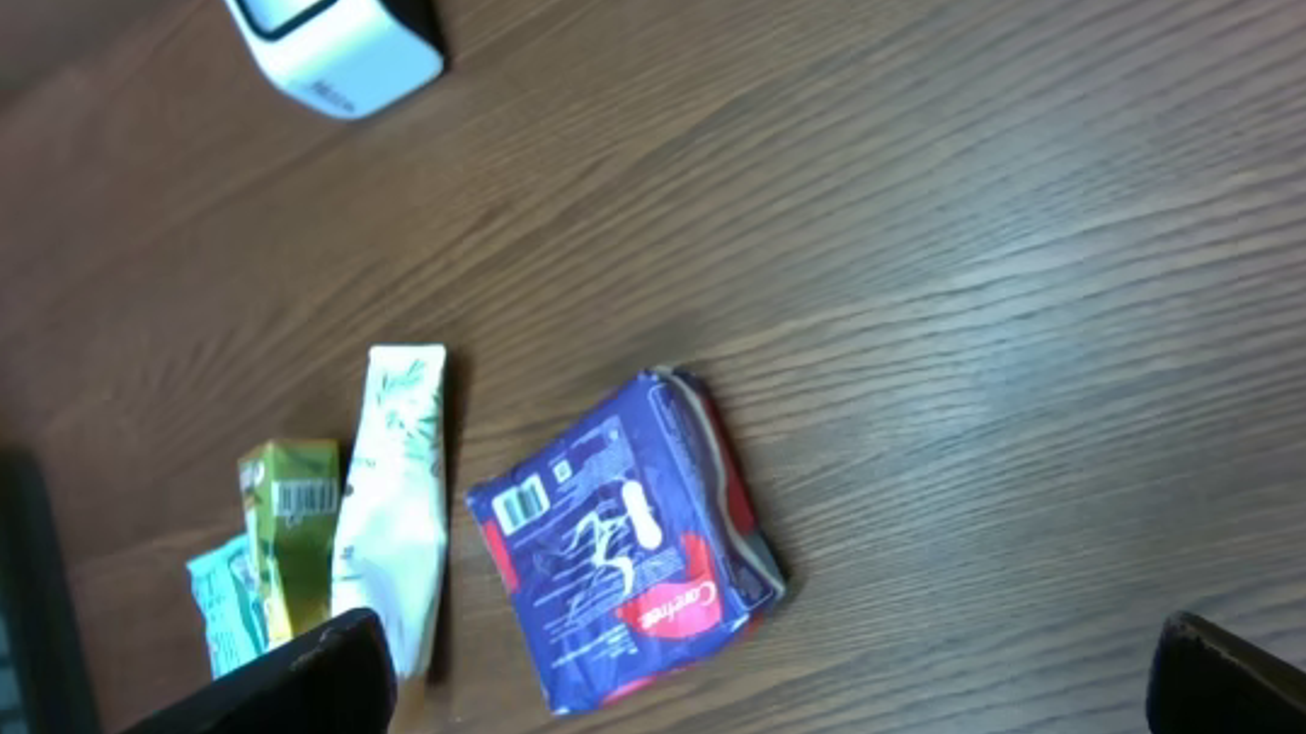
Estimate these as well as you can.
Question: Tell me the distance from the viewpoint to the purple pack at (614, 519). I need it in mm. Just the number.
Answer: 350

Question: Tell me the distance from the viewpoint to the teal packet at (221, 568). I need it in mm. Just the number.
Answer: 492

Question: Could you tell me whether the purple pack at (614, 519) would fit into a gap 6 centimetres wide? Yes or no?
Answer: no

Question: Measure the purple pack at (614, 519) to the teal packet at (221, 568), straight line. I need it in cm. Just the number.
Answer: 31.6

